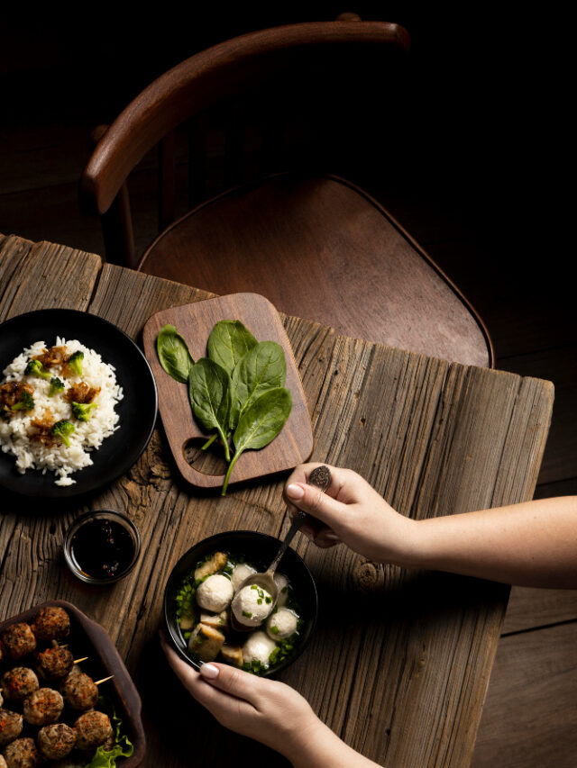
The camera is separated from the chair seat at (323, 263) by one hundred seventeen centimetres.
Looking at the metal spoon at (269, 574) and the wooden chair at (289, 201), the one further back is the wooden chair.
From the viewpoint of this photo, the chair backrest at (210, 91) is one hundred four centimetres away.
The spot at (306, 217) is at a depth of one hundred nineteen centimetres.
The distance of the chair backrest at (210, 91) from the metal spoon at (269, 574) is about forty-nine centimetres.
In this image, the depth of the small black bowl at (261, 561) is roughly ninety-three centimetres.
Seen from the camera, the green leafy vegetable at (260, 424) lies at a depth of ninety-seven centimetres.
